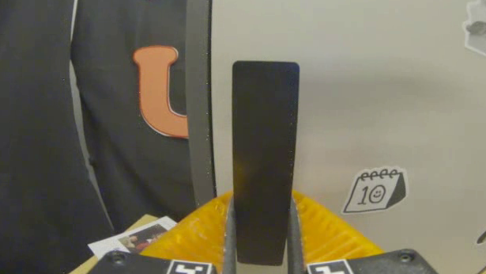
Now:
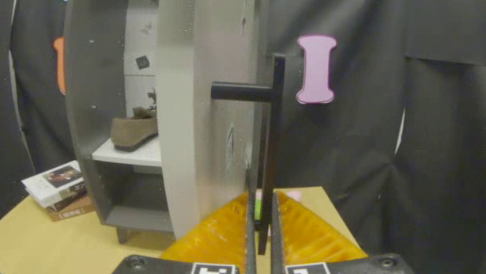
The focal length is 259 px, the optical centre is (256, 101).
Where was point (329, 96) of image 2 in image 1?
hidden
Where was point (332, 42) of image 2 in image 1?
hidden
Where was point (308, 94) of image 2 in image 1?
hidden
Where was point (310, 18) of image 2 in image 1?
hidden
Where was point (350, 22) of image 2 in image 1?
out of view
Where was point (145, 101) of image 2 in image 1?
hidden
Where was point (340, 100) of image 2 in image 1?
hidden
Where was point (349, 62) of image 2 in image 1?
out of view
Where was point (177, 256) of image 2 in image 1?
on the gripper
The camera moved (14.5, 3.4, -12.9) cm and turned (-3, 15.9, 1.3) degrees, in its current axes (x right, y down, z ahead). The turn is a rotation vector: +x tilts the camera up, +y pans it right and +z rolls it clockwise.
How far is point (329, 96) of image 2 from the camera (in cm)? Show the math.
In image 1: hidden, so can't triangulate
Depth: about 109.3 cm
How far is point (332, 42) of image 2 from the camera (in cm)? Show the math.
In image 1: hidden, so can't triangulate
Depth: about 104.1 cm
